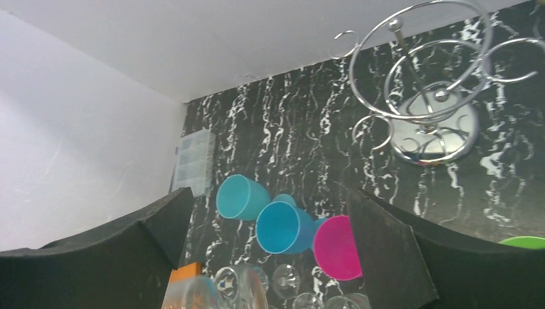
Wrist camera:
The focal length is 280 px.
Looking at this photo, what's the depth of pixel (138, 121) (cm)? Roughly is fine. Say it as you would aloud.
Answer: ninety-three centimetres
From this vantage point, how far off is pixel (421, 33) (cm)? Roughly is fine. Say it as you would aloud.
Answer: fifty-seven centimetres
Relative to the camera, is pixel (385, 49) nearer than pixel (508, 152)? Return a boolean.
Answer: false
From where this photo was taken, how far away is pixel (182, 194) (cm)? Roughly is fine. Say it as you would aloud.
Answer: thirteen centimetres
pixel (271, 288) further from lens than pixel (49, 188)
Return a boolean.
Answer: false
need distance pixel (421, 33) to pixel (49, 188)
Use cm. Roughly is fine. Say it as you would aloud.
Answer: ninety-seven centimetres
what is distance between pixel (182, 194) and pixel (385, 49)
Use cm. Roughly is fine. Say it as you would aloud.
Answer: sixty-one centimetres
